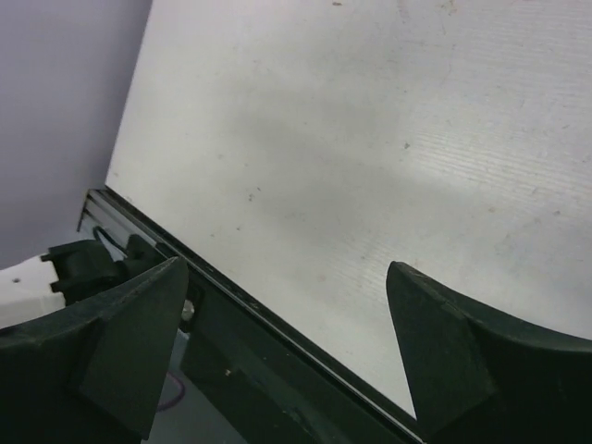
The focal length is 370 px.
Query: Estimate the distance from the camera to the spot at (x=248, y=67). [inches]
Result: approx. 18.5in
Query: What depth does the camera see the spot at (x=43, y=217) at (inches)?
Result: approx. 26.4in
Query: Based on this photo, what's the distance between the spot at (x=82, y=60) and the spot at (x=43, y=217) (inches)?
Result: approx. 11.6in
